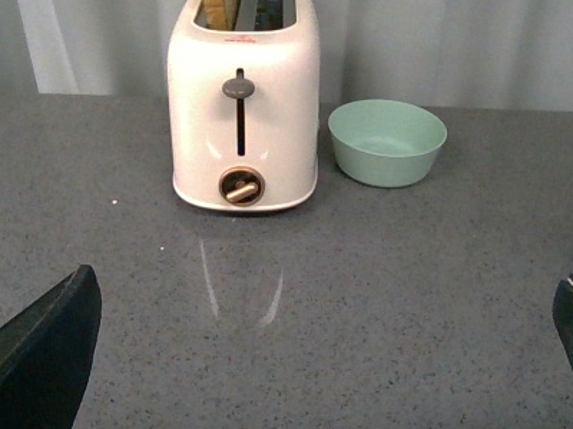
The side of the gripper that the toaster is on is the left.
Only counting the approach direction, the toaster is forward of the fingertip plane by 32.9cm.
